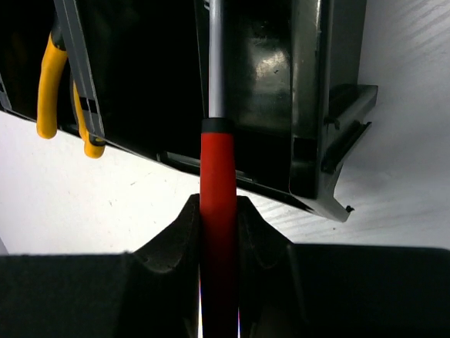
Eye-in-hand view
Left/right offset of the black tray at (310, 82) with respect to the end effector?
Right by 2.8cm

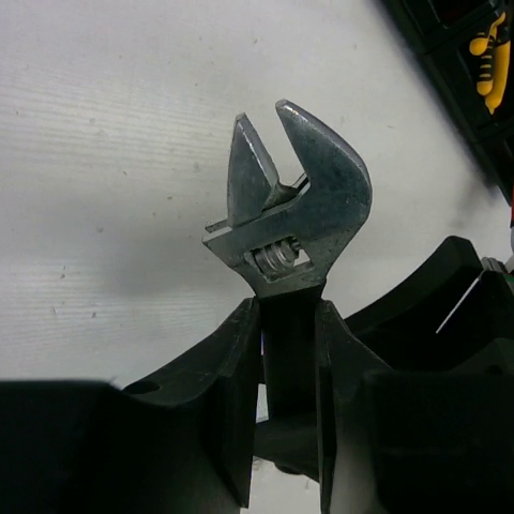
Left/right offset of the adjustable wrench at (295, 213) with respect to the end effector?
Right by 0.3cm

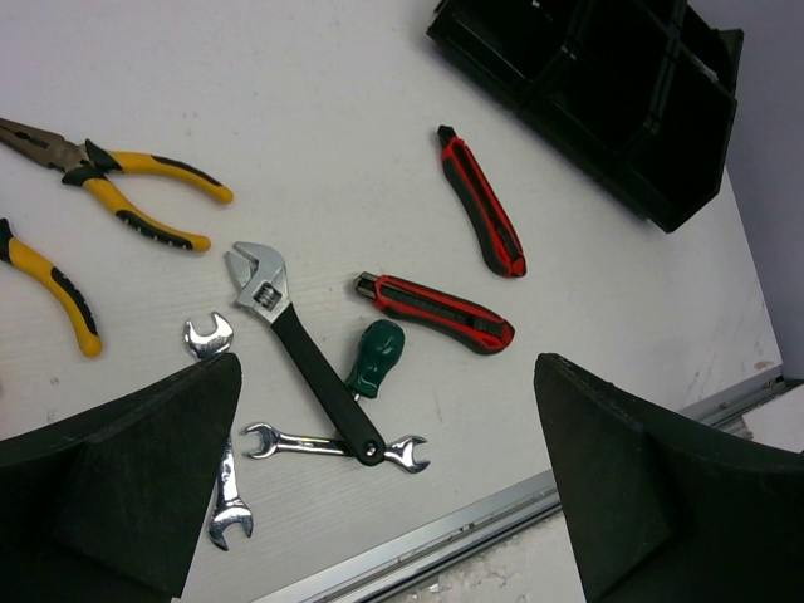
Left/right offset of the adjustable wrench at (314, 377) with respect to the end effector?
Left by 5.9cm

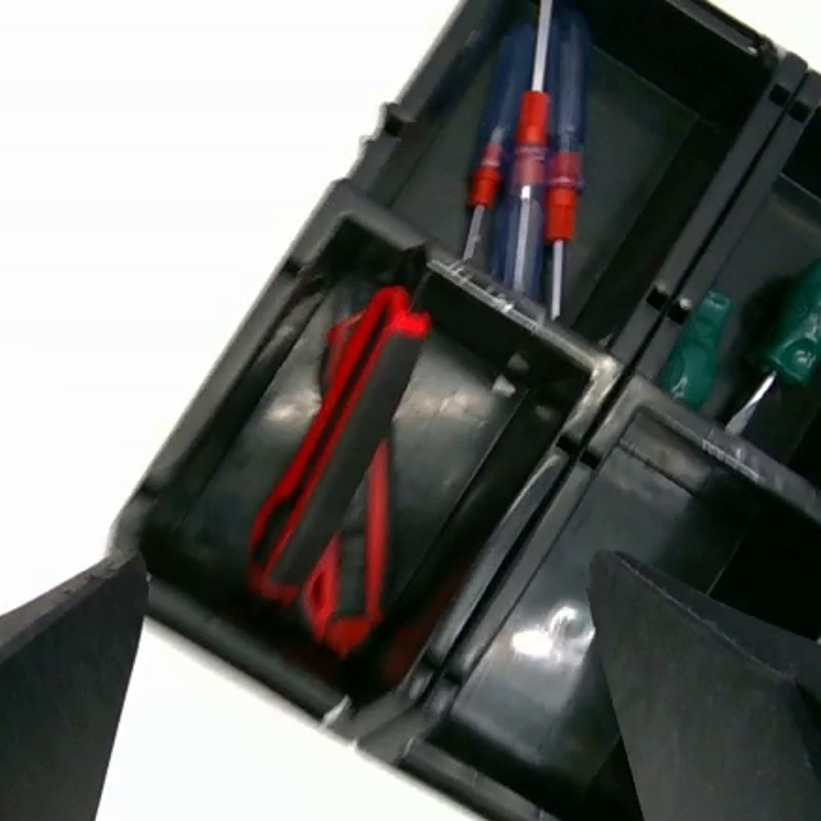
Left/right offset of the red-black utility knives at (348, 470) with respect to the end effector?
Left by 0.6cm

